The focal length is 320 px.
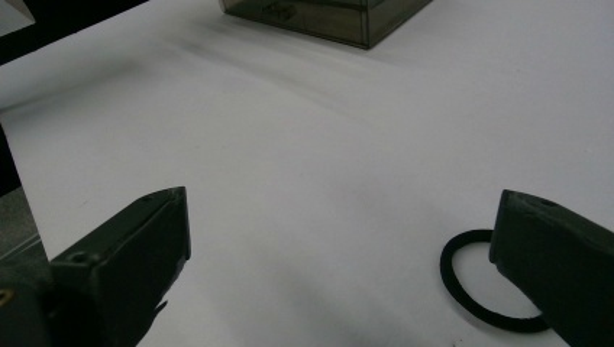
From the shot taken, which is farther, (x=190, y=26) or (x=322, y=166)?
(x=190, y=26)

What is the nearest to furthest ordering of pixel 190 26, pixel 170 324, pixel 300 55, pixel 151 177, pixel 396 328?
1. pixel 396 328
2. pixel 170 324
3. pixel 151 177
4. pixel 300 55
5. pixel 190 26

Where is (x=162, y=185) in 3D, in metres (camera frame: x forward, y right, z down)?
(0.223, -0.102, 0.009)

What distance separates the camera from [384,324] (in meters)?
0.136

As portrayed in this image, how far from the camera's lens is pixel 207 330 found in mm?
151

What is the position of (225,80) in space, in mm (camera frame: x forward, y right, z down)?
(300, -78, -89)

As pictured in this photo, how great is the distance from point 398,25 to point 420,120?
0.139 metres

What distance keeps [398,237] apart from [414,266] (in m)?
0.017

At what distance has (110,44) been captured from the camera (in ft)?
1.398

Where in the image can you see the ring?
[484,289]

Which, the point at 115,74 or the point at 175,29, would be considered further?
the point at 175,29

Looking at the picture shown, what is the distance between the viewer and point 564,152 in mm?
173

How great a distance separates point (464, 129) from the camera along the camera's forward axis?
199 mm

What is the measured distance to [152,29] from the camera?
429 mm

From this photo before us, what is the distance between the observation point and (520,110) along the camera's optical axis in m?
0.199

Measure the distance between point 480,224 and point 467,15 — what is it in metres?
0.227

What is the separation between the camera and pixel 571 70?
0.699 feet

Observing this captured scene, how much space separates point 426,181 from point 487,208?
0.110 feet
